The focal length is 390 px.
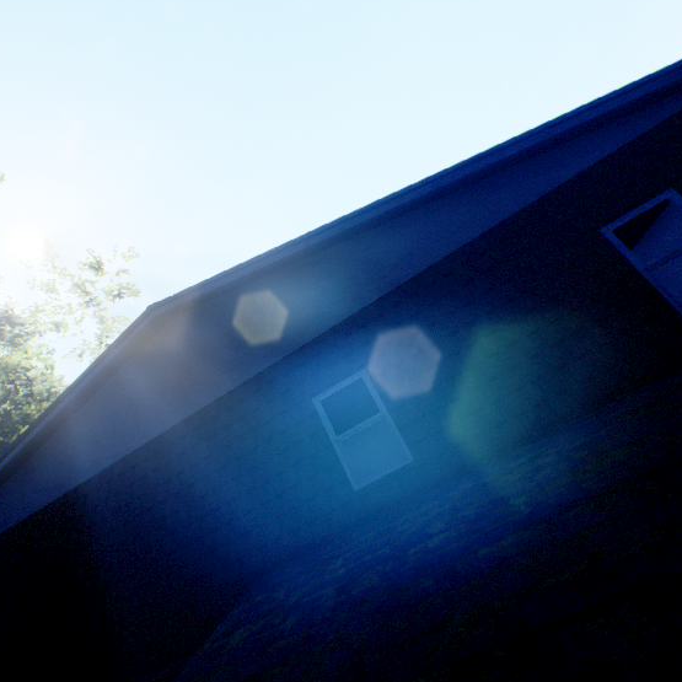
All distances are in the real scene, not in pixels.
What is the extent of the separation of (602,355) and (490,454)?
1995mm

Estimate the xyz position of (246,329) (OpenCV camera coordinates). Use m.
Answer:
(-1.80, -0.22, 7.38)

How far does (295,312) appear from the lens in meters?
7.13

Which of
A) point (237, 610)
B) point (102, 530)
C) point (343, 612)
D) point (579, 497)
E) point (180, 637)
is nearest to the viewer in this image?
point (579, 497)

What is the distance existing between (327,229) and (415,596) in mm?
5303

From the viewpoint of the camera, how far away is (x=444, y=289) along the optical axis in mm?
6372

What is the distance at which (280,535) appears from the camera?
6.28 m

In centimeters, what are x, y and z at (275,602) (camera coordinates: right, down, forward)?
(-79, 316, 476)

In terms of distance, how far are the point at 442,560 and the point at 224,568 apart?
174 inches

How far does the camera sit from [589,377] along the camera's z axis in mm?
5475

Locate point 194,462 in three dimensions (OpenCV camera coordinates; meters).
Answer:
(-2.67, 2.21, 7.08)

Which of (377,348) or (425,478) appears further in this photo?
(377,348)

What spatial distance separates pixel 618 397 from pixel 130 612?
847 cm

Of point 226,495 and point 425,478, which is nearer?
point 425,478

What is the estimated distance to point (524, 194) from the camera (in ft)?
20.7

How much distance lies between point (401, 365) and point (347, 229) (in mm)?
2439

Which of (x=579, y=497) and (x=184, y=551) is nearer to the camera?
(x=579, y=497)

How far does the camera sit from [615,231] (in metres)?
8.59

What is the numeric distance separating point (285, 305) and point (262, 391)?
5.34 feet

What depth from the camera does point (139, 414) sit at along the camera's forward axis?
7722 millimetres

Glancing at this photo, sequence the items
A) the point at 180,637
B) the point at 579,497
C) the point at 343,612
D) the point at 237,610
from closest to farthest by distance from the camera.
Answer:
1. the point at 579,497
2. the point at 343,612
3. the point at 237,610
4. the point at 180,637

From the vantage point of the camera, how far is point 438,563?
11.7 feet

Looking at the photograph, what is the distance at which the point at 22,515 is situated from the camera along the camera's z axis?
26.5ft
